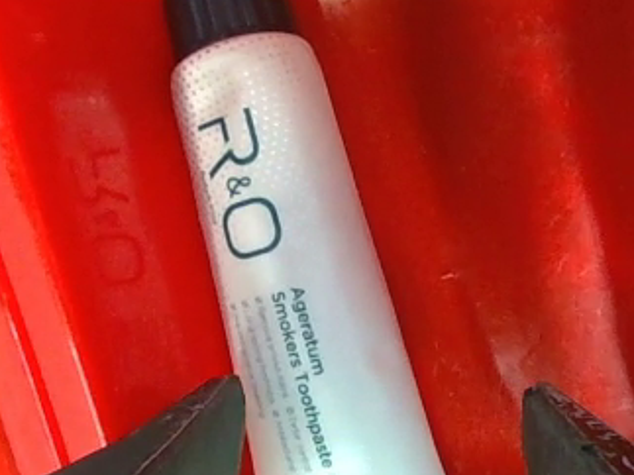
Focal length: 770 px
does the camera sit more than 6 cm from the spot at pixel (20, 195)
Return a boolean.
True
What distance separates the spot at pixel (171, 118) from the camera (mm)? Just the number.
166
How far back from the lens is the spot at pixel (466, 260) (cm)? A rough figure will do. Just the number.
18
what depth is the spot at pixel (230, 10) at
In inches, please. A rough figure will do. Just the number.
6
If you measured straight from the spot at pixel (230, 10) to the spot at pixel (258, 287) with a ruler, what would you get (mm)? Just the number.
54
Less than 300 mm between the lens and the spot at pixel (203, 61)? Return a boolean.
True
